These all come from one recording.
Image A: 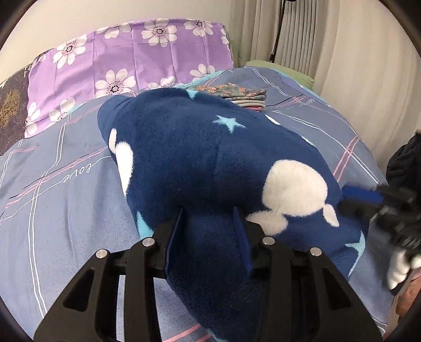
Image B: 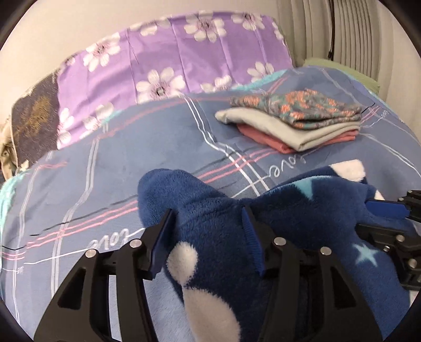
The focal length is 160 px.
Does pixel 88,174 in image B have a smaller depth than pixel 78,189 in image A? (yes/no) no
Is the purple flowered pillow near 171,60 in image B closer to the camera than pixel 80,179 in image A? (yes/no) no
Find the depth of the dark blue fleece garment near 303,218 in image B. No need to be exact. 10 cm
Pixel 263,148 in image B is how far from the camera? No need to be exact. 24 cm
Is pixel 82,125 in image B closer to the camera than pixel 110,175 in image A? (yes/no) no
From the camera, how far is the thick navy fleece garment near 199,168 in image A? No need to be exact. 11 cm
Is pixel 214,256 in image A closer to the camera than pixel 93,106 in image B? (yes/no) yes
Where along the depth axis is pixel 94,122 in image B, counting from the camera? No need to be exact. 60 cm
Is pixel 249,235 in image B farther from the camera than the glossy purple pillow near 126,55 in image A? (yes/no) no
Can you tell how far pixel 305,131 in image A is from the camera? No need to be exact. 32 cm
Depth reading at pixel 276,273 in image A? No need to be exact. 5 cm
